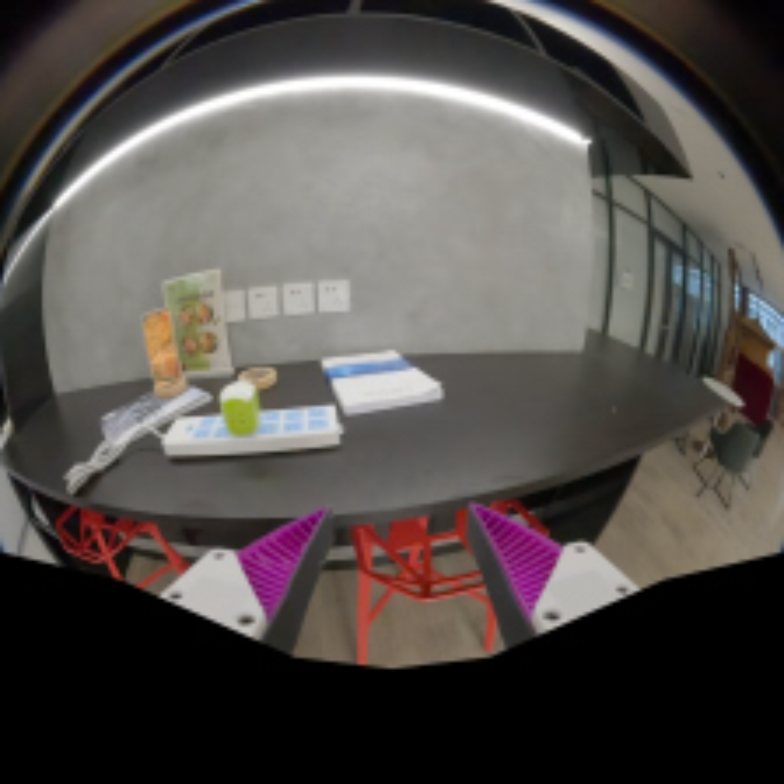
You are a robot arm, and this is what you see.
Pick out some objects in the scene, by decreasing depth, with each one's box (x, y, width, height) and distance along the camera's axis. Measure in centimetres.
1. white wall socket: [318, 280, 32, 32], 82.7 cm
2. white wall socket: [284, 284, 31, 31], 80.8 cm
3. white wall socket: [248, 287, 32, 31], 79.0 cm
4. white wall socket: [224, 290, 21, 32], 76.4 cm
5. tape roll: [238, 368, 38, 24], 69.3 cm
6. white paper stack: [322, 350, 122, 66], 68.6 cm
7. tape roll: [154, 374, 35, 25], 63.0 cm
8. white power strip: [161, 406, 182, 52], 48.2 cm

